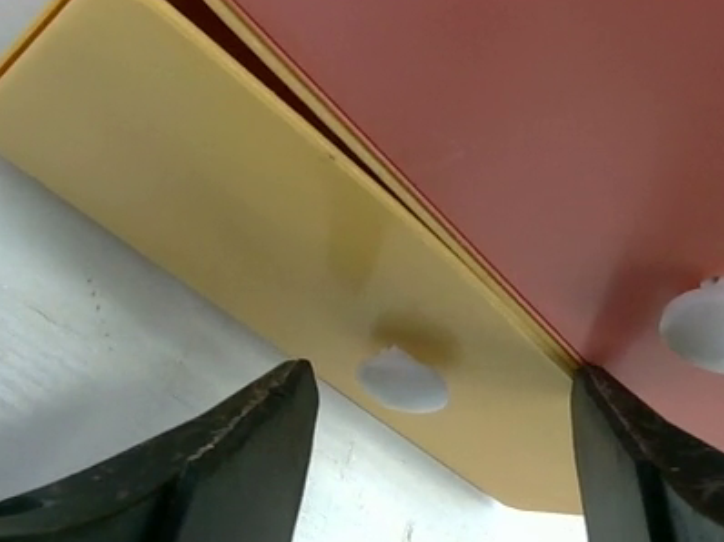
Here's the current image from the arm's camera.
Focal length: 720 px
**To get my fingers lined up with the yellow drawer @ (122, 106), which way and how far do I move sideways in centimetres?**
4.9 to the left

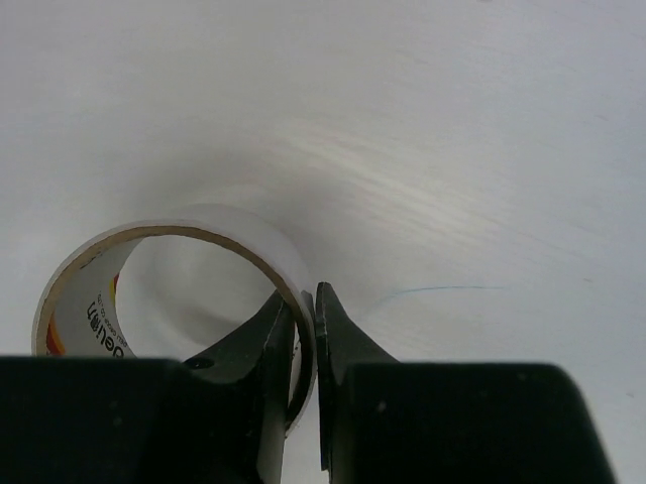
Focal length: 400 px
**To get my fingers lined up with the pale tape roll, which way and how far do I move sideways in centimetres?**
7.3 to the left

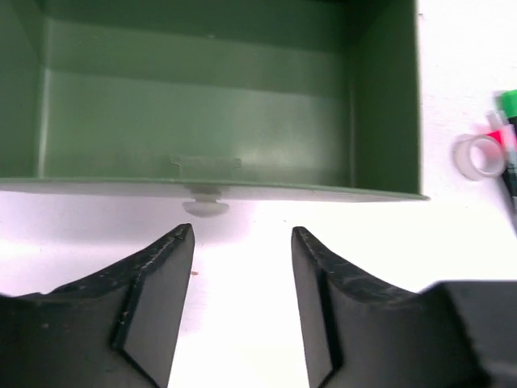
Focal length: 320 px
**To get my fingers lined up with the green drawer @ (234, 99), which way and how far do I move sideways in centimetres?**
0.6 to the left

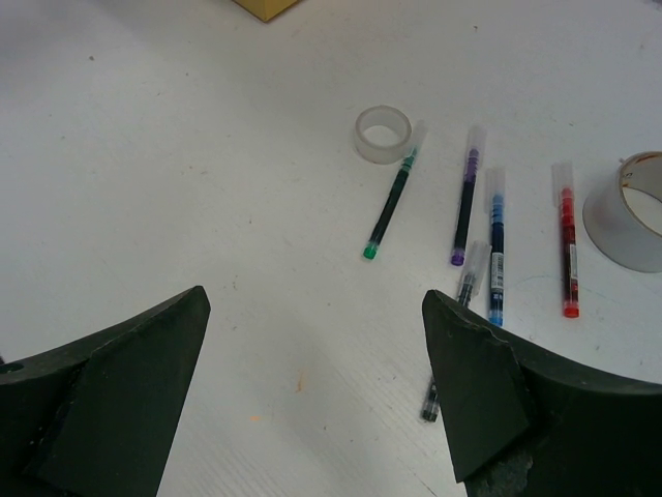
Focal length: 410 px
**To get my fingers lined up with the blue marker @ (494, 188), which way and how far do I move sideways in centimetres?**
14.7 to the right

